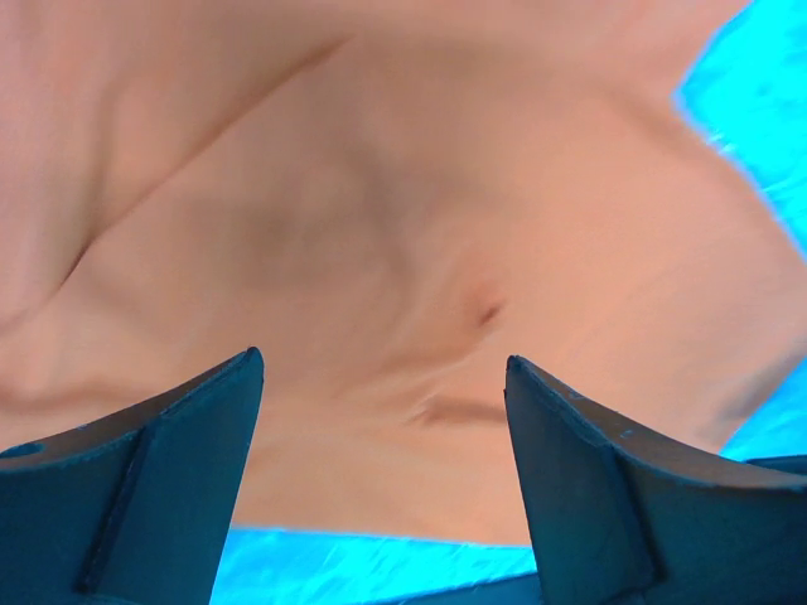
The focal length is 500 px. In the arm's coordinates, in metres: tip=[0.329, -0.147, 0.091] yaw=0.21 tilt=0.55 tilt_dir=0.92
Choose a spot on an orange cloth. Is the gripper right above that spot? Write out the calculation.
Orange cloth: pixel (401, 194)
Going straight down, the gripper lands at: (309, 259)
Error right in the picture ≈ 0.043 m
Error up in the picture ≈ 0.024 m
Picture right, in the arm's axes = (cos(yaw), sin(yaw)) = (cos(0.21), sin(0.21)) = (0.978, 0.208)
Picture up, in the arm's axes = (-sin(yaw), cos(yaw)) = (-0.208, 0.978)
Move = error right × picture right + error up × picture up = 0.043 × (0.978, 0.208) + 0.024 × (-0.208, 0.978) = (0.037, 0.032) m
New position = tip + move = (0.329, -0.147) + (0.037, 0.032) = (0.366, -0.115) m
Distance to move = √(0.037² + 0.032²) = 0.049 m
Lined up (within 0.02 m)? 0.049 ≥ 0.02, so no
